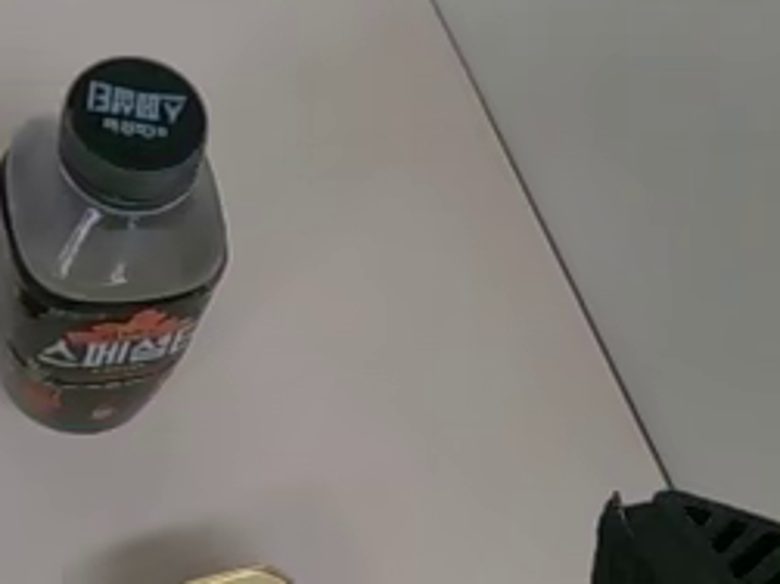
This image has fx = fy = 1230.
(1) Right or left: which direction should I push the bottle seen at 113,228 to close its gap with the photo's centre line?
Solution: Right.
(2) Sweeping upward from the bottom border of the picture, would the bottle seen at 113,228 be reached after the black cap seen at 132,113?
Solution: No.
